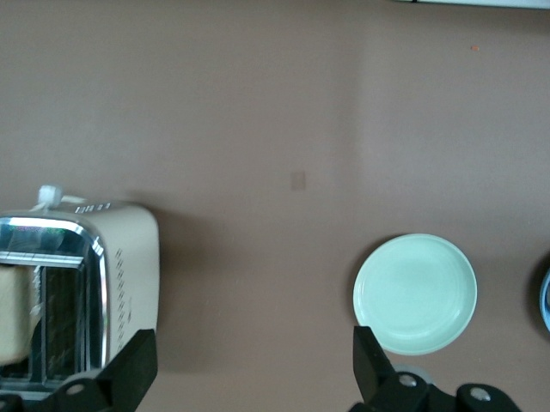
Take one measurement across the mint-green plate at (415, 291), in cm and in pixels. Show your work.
True size ≈ 19.9 cm
Edges: (373, 251), (458, 336)
Size in the image = √((458 − 373)² + (336 − 251)²) = 120 px
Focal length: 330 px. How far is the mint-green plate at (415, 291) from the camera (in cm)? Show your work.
Distance = focal length × true size ÷ size in the image = 330 × 19.9 ÷ 120 = 54.7 cm
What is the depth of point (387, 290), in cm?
54.5
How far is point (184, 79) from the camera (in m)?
0.521
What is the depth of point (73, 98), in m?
0.525
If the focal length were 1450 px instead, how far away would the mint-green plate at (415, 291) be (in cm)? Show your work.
Distance = focal length × true size ÷ size in the image = 1450 × 19.9 ÷ 120 = 240.5 cm
